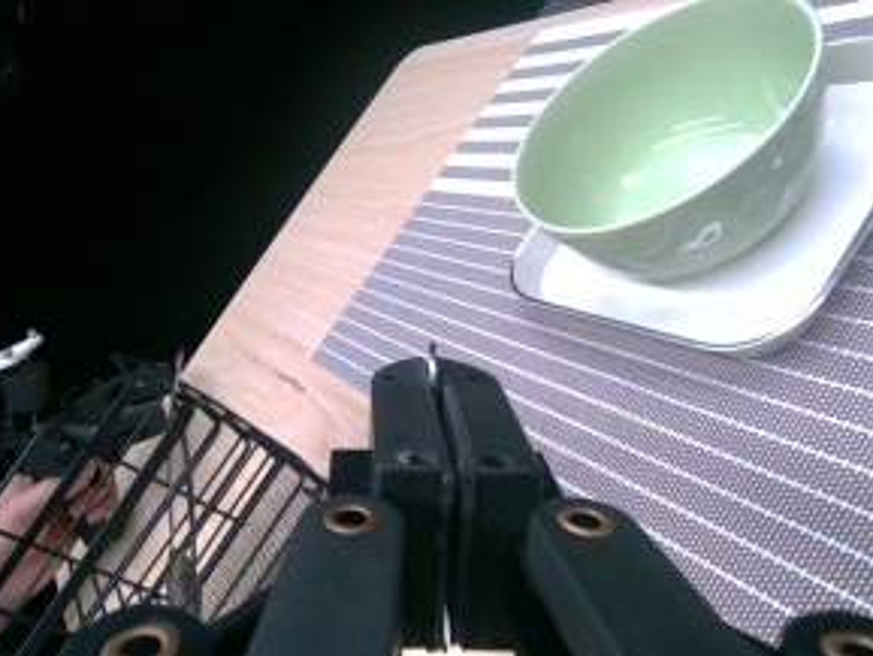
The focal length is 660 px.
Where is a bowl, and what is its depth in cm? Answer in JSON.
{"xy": [663, 164], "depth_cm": 31.2}
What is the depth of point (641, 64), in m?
0.299
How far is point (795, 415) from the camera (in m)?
0.230
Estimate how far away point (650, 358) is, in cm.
28.2
